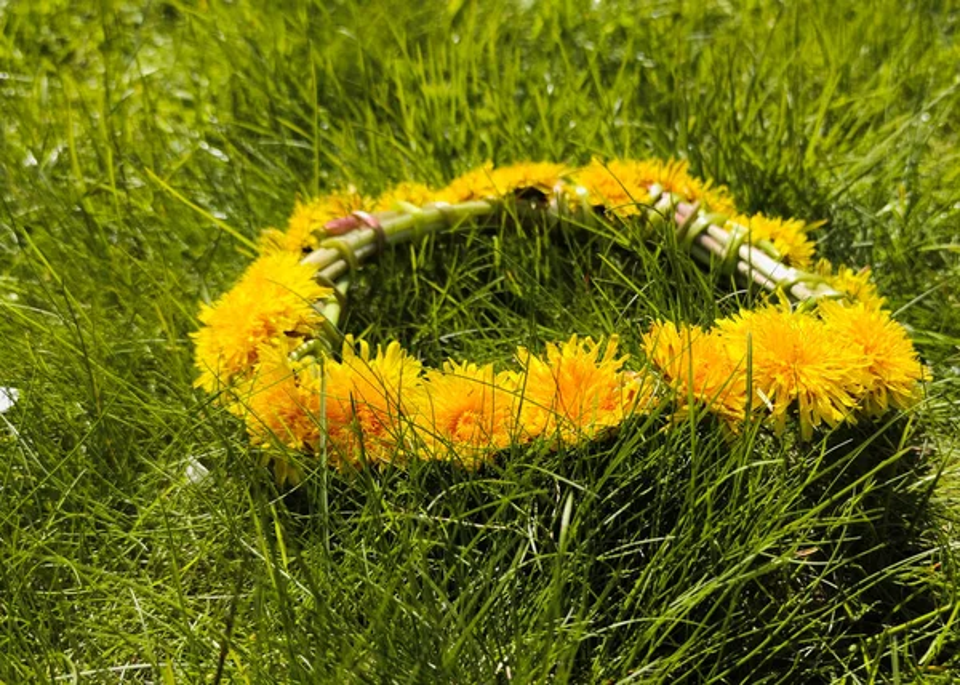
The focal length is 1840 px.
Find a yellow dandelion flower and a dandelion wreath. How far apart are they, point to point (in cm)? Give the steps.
Yellow dandelion flower: pixel (797, 365), depth: about 49.8 cm
Dandelion wreath: pixel (565, 378), depth: about 49.8 cm
Gap in the image plane: about 6.3 cm
Depth gap = 49.8 - 49.8 = 0.0 cm
Total distance = sqrt(gap in the image plane^2 + depth gap^2) = sqrt(6.3^2 + 0.0^2) = 6.3 cm
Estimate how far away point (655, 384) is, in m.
0.503
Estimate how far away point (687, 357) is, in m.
0.502
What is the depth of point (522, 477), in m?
0.488
